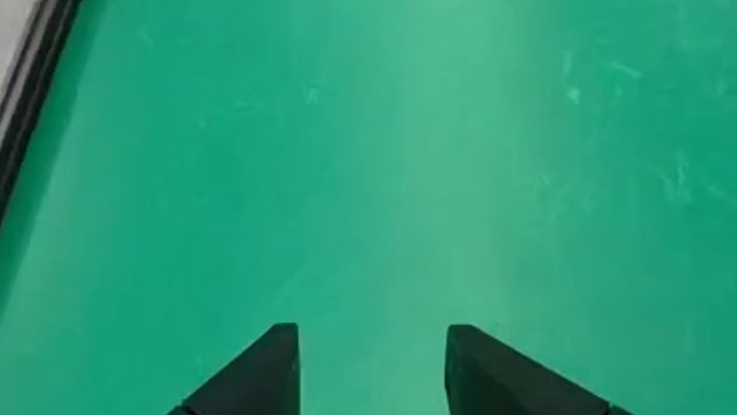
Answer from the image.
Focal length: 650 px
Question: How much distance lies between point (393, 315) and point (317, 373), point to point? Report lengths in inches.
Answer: Around 1.5 in

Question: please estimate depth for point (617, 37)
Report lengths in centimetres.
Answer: Around 30.1 cm

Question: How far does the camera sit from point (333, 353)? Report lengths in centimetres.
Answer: Around 25.8 cm

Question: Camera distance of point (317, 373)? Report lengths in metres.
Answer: Around 0.256 m

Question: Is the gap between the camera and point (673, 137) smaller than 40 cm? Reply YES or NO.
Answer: YES

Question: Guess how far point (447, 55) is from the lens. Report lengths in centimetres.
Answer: Around 32.1 cm

